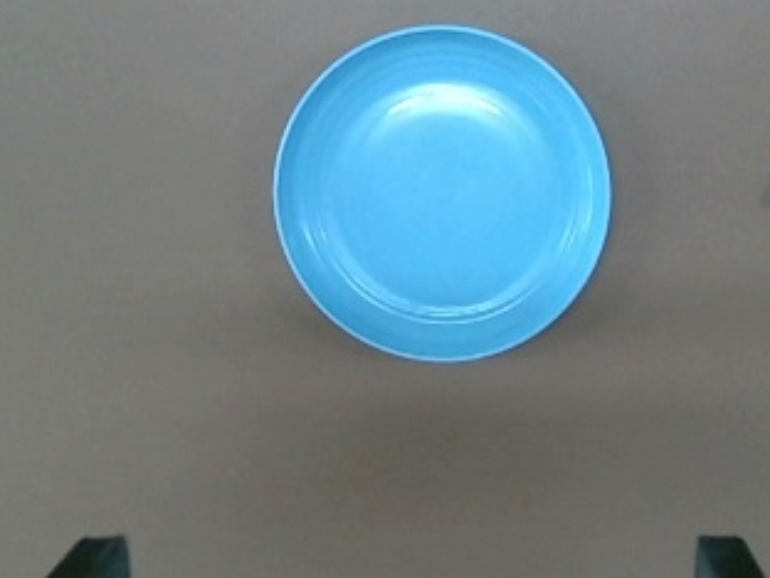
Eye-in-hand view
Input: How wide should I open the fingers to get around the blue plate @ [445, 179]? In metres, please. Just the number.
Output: 0.195
